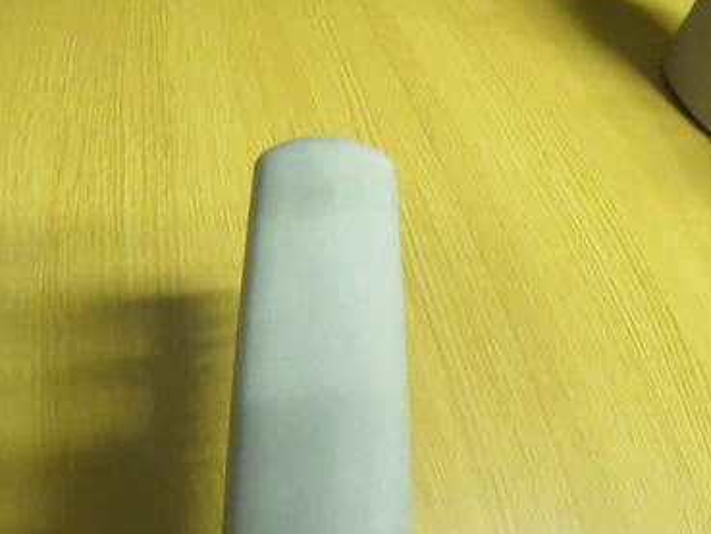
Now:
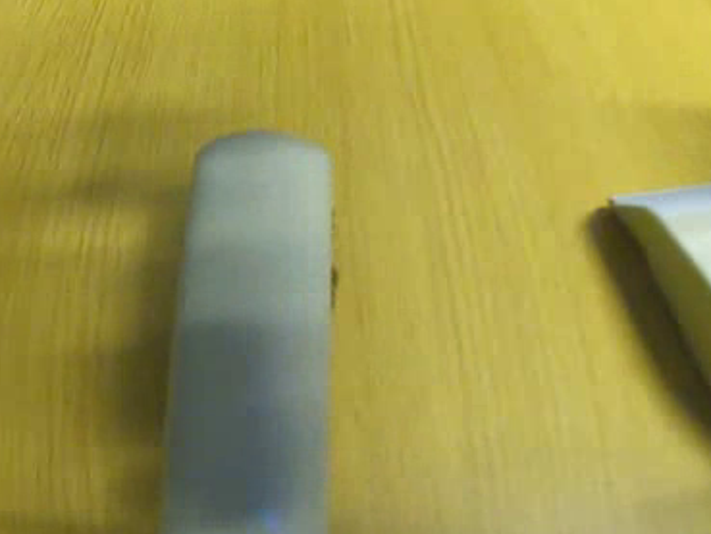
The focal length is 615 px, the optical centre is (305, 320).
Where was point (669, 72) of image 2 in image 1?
[550, 135]
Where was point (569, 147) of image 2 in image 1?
[486, 204]
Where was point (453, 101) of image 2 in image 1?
[405, 170]
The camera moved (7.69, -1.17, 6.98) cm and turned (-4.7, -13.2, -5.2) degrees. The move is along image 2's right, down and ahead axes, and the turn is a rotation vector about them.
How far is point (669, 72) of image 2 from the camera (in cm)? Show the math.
Match in image 1: (550, 135)
Lens distortion: too large to triangulate
Estimated depth ≈ 23.5 cm
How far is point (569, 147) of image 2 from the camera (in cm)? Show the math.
Match in image 1: (486, 204)
Lens distortion: too large to triangulate
Estimated depth ≈ 21.6 cm
